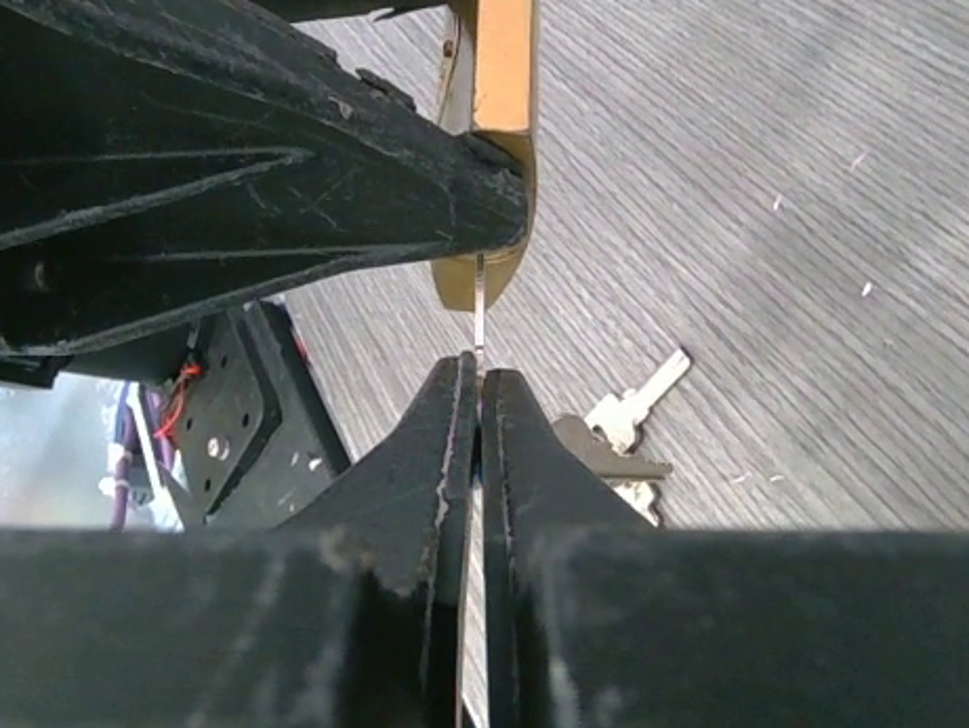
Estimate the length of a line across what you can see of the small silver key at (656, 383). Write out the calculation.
Actual span ≈ 3.3 cm
Endpoints: (605, 436), (685, 355)
Apparent span = sqrt((685 - 605)^2 + (436 - 355)^2) = 114 px
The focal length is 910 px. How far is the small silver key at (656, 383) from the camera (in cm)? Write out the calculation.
Distance = focal length * actual span / apparent span = 910 * 3.3 / 114 = 26.3 cm
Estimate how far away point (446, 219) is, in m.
0.137
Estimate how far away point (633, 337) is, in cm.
26.1
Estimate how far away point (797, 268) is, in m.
0.227
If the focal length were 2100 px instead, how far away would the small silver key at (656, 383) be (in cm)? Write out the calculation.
Distance = focal length * actual span / apparent span = 2100 * 3.3 / 114 = 60.8 cm
